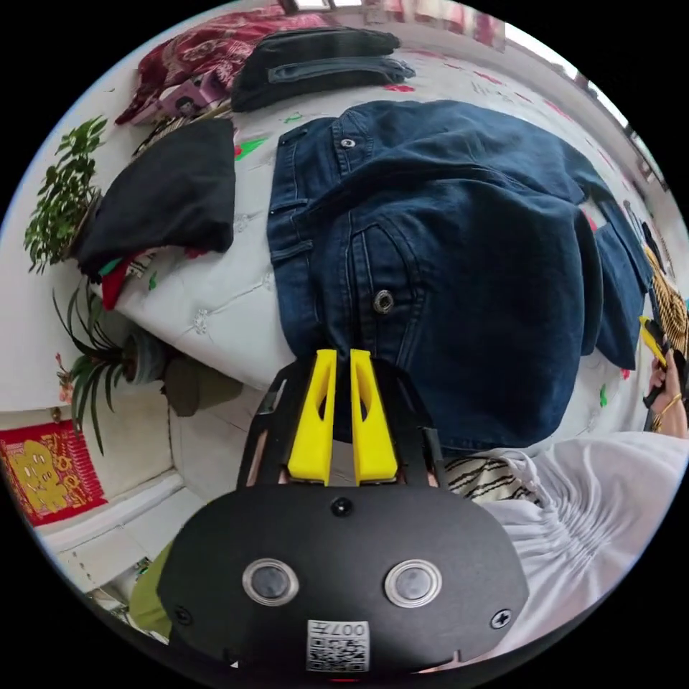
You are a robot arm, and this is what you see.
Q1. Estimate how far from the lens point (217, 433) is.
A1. 104 cm

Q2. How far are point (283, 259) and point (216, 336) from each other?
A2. 11 cm

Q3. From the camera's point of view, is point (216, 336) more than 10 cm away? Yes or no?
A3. yes

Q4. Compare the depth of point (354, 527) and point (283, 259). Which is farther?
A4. point (283, 259)

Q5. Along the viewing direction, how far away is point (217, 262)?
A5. 21 cm

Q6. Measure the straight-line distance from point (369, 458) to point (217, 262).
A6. 26 cm

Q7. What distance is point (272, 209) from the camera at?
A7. 20 cm

